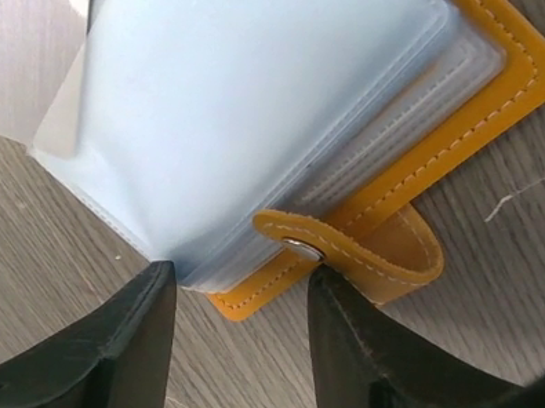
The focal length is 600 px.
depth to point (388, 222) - 0.128 meters.
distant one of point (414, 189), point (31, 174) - Point (31, 174).
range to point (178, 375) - 0.194 meters.
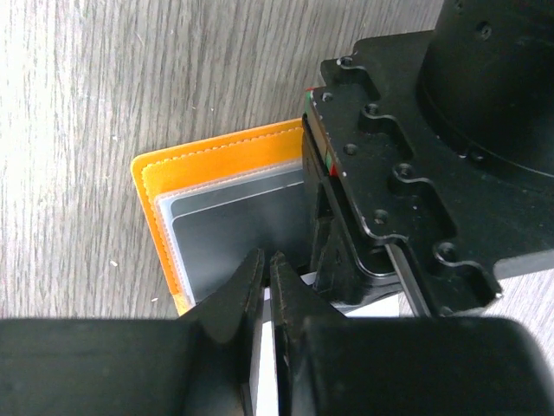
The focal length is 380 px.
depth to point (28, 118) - 0.117 meters.
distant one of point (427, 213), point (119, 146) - Point (119, 146).
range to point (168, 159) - 0.134 meters.
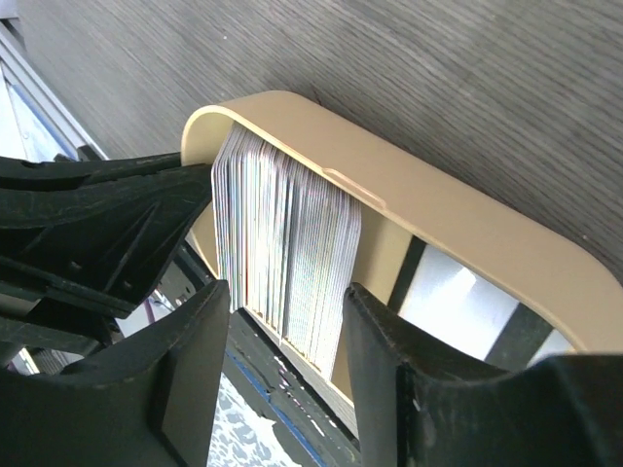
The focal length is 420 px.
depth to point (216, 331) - 0.120 meters.
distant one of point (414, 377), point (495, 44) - Point (495, 44).
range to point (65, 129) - 0.434 meters.
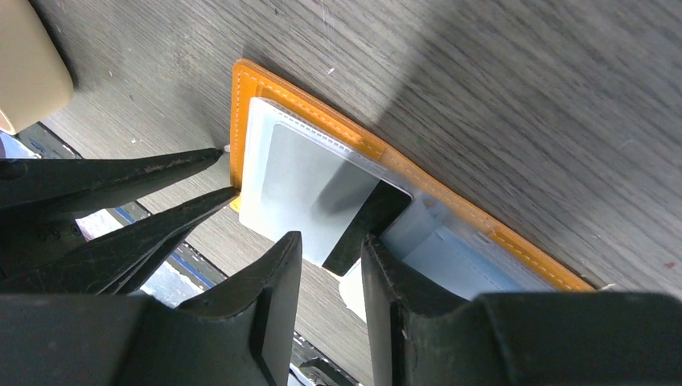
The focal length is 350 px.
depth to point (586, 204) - 0.089 meters.
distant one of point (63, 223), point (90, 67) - Point (90, 67).
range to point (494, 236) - 0.110 meters.
